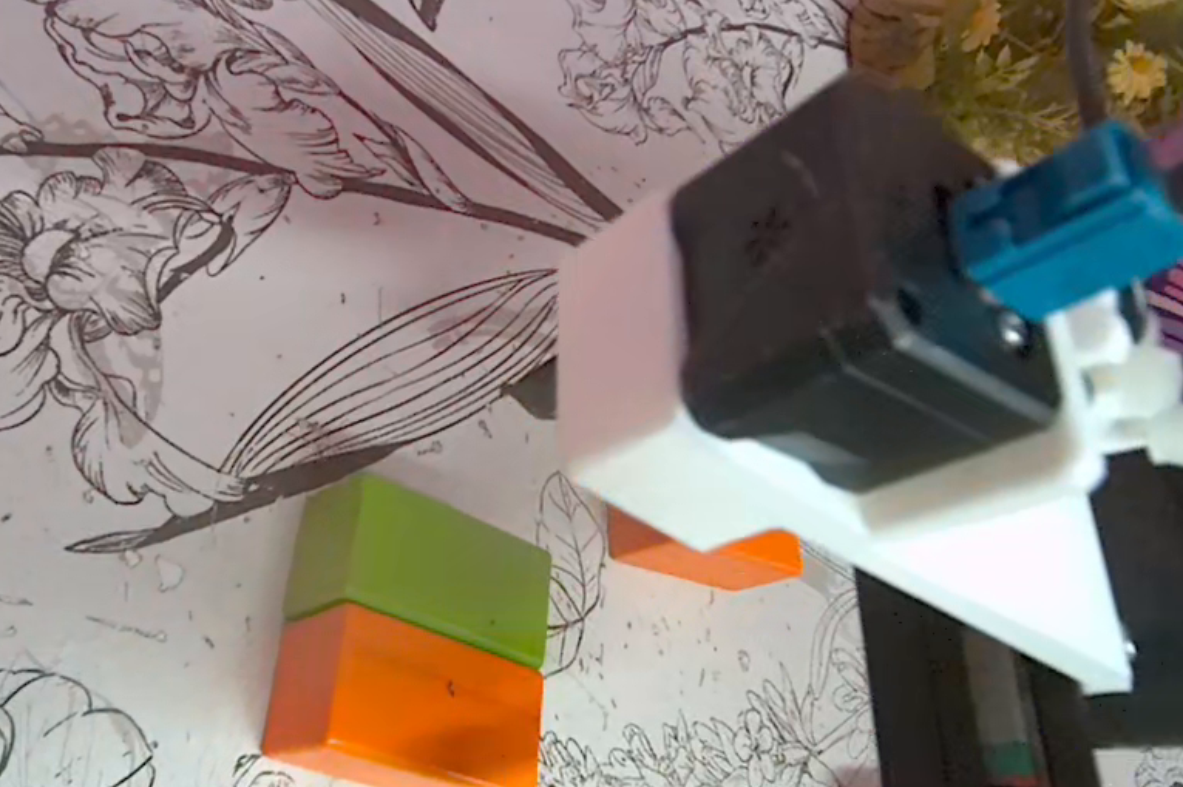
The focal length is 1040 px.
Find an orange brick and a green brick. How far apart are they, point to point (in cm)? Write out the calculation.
Orange brick: pixel (410, 713), depth ≈ 23.6 cm
Green brick: pixel (389, 553), depth ≈ 24.7 cm
Gap across the image ≈ 3.3 cm
Depth gap = 24.7 − 23.6 = 1.1 cm
Total distance = √(gap across the image² + depth gap²) = √(3.3² + 1.1²) = 3.5 cm
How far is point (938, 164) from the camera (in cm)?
10.8
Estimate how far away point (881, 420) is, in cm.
10.5
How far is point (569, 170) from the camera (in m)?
0.384
